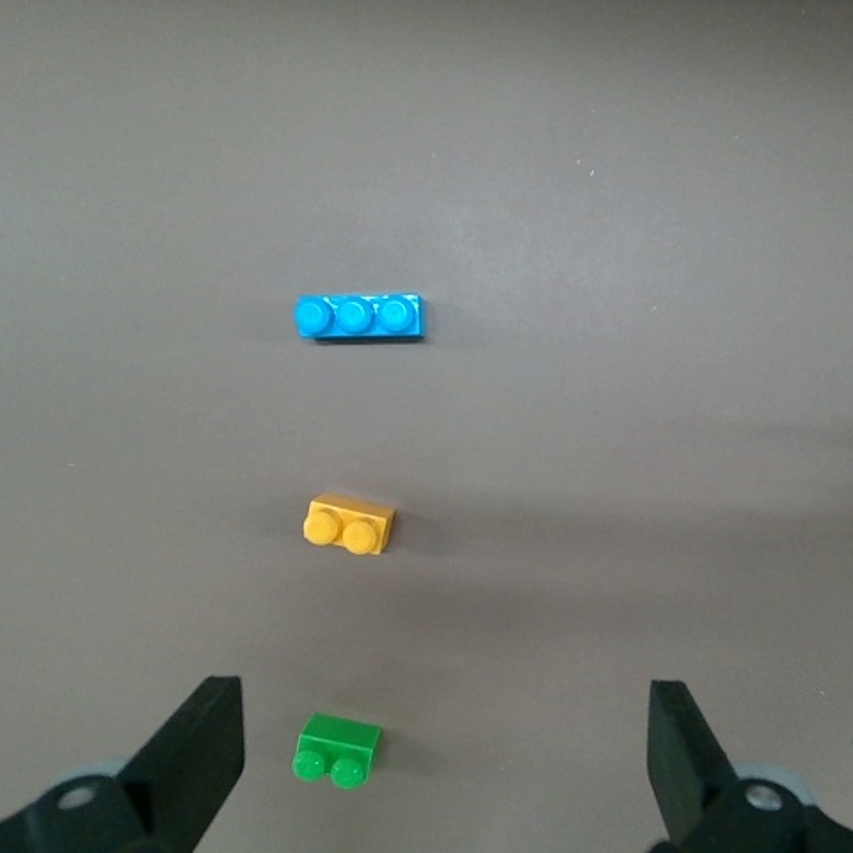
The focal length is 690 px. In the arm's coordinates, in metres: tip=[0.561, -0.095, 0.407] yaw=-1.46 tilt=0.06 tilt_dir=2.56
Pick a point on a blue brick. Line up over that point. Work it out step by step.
Blue brick: pixel (347, 315)
Going straight down, the gripper lands at: (498, 443)
Error right in the image ≈ -0.111 m
Error up in the image ≈ 0.106 m
Image right, in the arm's axes = (cos(yaw), sin(yaw)) = (cos(-1.46), sin(-1.46)) = (0.111, -0.994)
Image up, in the arm's axes = (-sin(yaw), cos(yaw)) = (0.994, 0.111)
Move = error right × image right + error up × image up = -0.111 × (0.111, -0.994) + 0.106 × (0.994, 0.111) = (0.093, 0.122) m
Target = tip + move = (0.561, -0.095) + (0.093, 0.122) = (0.654, 0.027) m
Length of the move = √(0.093² + 0.122²) = 0.153 m
Lined up to begin with (within 0.02 m)? 0.153 ≥ 0.02, so no
